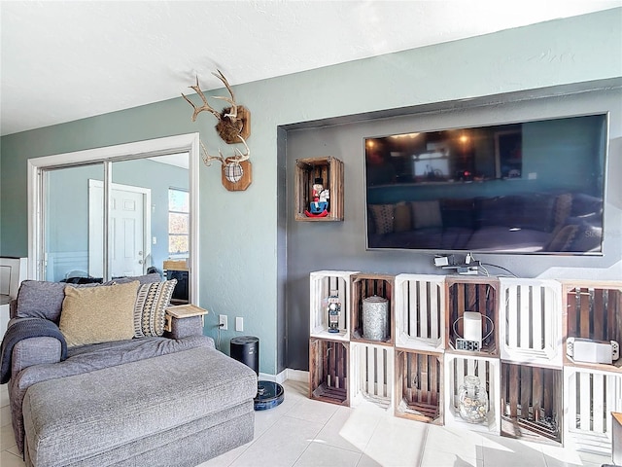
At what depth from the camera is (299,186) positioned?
2863 millimetres

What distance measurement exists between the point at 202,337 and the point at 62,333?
87 cm

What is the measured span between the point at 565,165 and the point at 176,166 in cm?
303

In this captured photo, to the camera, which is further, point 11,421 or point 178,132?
point 178,132

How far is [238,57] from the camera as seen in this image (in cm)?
262

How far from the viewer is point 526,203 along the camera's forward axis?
213 centimetres

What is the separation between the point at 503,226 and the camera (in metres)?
2.19

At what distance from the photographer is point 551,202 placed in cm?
207

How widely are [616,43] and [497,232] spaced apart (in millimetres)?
1182

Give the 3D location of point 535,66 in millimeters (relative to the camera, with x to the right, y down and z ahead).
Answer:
(1314, -974, 2170)

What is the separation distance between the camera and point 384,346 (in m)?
2.44

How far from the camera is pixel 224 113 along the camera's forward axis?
310 centimetres

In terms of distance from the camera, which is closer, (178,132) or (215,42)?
(215,42)

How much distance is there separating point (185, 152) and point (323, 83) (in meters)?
1.44

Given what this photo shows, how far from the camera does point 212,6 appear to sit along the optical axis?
204 centimetres

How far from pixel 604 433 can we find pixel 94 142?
15.8 ft

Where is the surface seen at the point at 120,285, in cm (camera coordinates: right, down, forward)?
(-137, 37, 267)

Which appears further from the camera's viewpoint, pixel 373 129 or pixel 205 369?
pixel 373 129

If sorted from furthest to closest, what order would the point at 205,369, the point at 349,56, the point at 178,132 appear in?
the point at 178,132 → the point at 349,56 → the point at 205,369

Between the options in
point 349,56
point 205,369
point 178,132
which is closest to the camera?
point 205,369

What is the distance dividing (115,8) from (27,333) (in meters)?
1.87

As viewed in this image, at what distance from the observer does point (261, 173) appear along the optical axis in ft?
9.88

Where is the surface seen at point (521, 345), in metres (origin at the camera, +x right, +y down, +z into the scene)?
(1.32, 0.70, 2.33)
